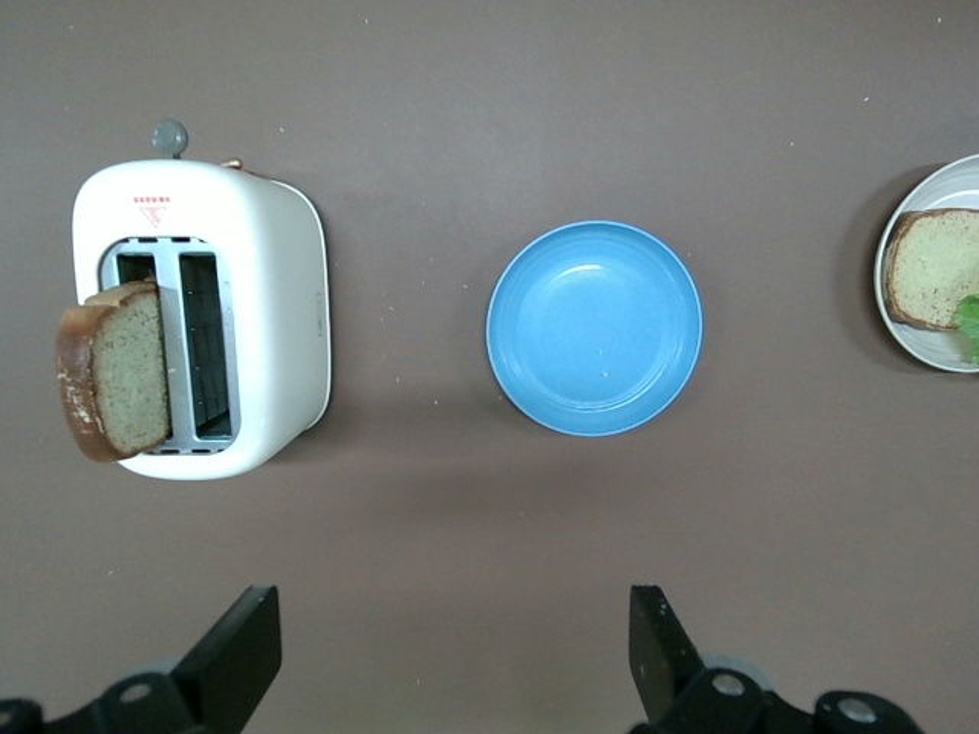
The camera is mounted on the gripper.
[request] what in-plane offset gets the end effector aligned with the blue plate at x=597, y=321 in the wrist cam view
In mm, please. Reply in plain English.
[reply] About 106 mm right and 76 mm up.
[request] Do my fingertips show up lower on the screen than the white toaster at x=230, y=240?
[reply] Yes.
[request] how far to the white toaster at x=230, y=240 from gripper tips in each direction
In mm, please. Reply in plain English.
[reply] Looks like 165 mm left, 130 mm up and 238 mm forward.
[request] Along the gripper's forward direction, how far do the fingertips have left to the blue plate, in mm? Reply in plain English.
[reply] It's 401 mm.
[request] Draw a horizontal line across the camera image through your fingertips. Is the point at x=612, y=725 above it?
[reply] No.
